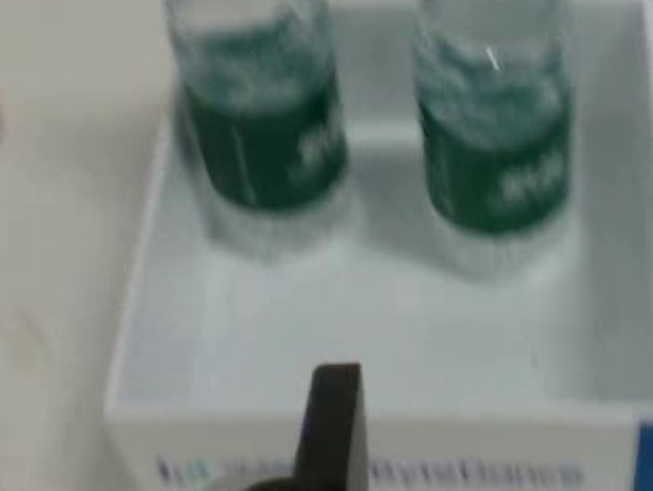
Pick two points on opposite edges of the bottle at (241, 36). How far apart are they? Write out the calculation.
Actual span ≈ 5.7 cm
Endpoints: (174, 49), (329, 20)
Span in pixels = √((329 - 174)² + (49 - 20)²) = 158 px
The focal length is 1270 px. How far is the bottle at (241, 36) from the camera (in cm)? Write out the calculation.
Distance from the camera = focal length · actual span / span in pixels = 1270 · 5.7 / 158 = 45.8 cm
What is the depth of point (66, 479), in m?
0.485
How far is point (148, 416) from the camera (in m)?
0.417
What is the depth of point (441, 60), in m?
0.441
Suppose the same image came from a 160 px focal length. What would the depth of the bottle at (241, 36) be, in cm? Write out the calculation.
Distance from the camera = focal length · actual span / span in pixels = 160 · 5.7 / 158 = 5.8 cm
